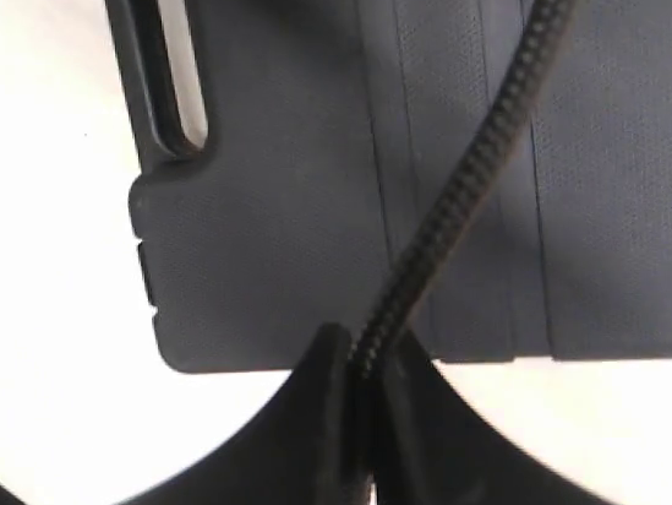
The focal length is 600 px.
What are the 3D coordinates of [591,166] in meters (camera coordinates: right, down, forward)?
(0.075, -0.025, 0.175)

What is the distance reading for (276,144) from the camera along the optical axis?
0.20 metres

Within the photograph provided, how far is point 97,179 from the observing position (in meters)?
0.29

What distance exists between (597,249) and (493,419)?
11.6 centimetres

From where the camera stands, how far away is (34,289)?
1.019 feet

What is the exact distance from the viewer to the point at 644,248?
0.581 ft

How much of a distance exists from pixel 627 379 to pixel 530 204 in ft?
0.38

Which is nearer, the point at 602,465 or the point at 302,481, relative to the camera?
the point at 302,481

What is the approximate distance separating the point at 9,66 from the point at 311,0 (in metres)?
0.18

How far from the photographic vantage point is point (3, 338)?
0.32m

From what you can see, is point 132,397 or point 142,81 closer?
point 142,81

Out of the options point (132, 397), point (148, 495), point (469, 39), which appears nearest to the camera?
point (148, 495)

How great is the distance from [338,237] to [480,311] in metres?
0.05

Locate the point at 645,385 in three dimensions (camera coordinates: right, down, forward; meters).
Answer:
(0.127, 0.054, 0.251)

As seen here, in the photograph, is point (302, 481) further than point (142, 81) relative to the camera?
No

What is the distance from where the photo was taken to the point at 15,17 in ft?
0.92

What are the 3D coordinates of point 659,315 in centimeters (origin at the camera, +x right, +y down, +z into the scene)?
(9.6, 1.9, 18.0)

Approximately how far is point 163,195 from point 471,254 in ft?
0.35

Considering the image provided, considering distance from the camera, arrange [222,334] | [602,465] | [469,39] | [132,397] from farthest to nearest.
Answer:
[132,397] > [602,465] > [222,334] > [469,39]

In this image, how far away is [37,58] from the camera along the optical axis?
0.28m

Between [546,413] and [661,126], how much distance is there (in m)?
0.14

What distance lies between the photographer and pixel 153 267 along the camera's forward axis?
0.719 feet

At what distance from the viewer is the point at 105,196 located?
0.29 m
